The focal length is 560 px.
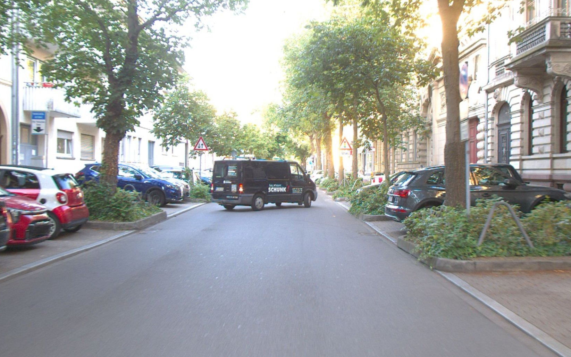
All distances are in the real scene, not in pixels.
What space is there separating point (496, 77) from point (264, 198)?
1104 centimetres

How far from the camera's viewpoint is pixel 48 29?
14384mm

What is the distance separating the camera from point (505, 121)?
937 inches

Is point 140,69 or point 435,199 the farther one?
point 140,69

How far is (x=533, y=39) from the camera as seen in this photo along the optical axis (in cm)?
1809

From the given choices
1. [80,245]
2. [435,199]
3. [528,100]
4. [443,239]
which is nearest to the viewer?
[443,239]

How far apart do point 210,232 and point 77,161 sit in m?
16.8

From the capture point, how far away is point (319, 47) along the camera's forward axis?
18.2m

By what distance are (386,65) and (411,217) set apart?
7.96 meters

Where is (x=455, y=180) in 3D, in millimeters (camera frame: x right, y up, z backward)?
(3393, -46, -11064)

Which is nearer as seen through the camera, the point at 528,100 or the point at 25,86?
the point at 528,100

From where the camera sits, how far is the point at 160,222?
708 inches

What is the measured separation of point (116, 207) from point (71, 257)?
4908 mm

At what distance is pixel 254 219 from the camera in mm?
18523

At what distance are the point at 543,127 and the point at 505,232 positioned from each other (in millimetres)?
11901

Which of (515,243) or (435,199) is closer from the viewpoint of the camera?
(515,243)

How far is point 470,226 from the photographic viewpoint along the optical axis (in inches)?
381

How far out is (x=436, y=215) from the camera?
10846 millimetres

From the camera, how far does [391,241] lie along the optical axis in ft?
42.8

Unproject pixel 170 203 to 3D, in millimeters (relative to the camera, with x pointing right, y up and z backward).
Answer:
(-5171, -1074, -25322)

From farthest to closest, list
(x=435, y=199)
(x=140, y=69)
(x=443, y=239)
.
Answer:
1. (x=140, y=69)
2. (x=435, y=199)
3. (x=443, y=239)

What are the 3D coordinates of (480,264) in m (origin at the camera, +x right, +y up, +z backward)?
(3.03, -1.27, -8.62)

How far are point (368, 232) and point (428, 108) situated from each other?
23248mm
